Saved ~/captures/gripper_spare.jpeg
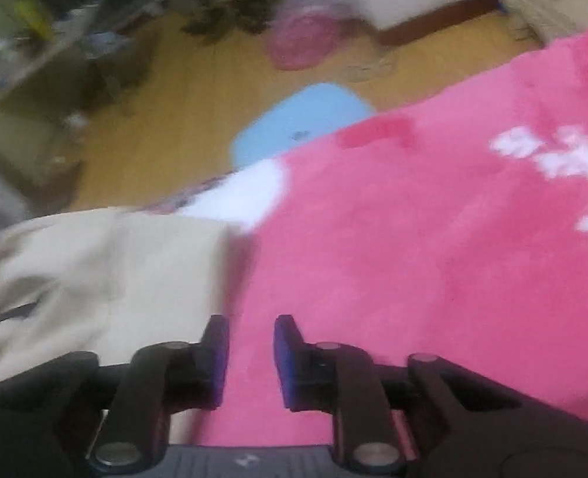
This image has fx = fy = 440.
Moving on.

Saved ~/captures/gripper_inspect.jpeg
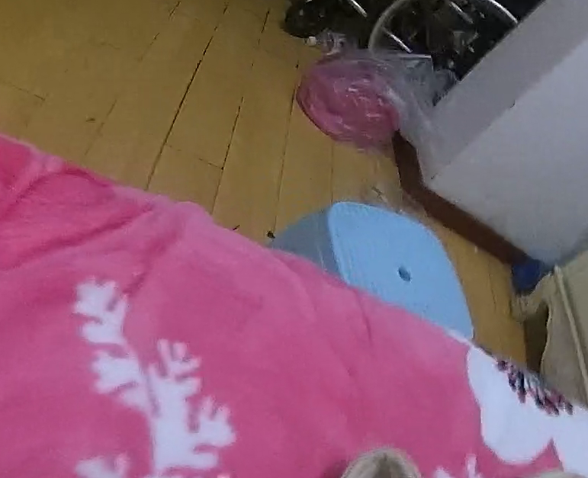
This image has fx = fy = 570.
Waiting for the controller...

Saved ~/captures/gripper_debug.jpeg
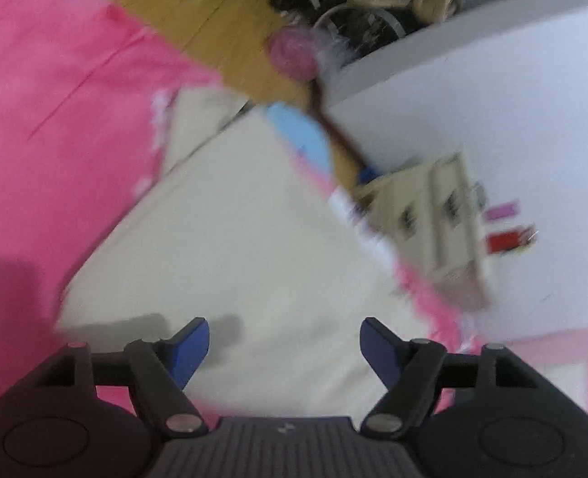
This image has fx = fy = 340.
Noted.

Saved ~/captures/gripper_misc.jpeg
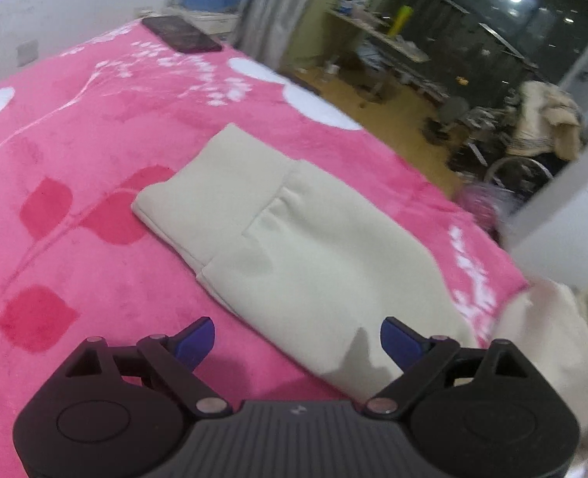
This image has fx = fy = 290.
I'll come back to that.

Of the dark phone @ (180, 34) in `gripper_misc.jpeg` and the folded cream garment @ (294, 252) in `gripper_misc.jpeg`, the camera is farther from the dark phone.
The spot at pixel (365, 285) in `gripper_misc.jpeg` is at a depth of 19.2 centimeters.
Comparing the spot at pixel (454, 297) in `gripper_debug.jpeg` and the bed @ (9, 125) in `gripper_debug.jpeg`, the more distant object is the spot at pixel (454, 297) in `gripper_debug.jpeg`.
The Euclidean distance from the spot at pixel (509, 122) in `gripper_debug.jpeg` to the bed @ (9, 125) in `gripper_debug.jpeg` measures 162.0 centimeters.
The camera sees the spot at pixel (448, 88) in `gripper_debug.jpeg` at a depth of 118.3 centimeters.
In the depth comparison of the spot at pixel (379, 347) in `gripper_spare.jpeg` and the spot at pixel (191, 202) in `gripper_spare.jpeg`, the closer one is the spot at pixel (379, 347) in `gripper_spare.jpeg`.
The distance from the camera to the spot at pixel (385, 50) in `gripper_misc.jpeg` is 213.6 centimeters.
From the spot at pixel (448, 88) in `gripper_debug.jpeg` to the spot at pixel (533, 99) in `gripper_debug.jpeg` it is 39.6 centimeters.
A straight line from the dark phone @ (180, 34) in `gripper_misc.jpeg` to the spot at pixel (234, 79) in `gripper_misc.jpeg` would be 16.6 centimeters long.
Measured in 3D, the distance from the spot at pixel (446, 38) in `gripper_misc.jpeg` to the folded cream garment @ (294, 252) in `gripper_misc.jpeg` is 292.0 centimeters.
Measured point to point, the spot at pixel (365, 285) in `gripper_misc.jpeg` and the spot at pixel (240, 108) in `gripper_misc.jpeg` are 20.5 centimeters apart.
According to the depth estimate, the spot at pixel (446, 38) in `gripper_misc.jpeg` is 191.1 centimeters from the camera.
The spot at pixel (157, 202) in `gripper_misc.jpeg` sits 16.7 centimeters from the camera.
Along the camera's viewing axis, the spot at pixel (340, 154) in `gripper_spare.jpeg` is 32.9 centimeters out.
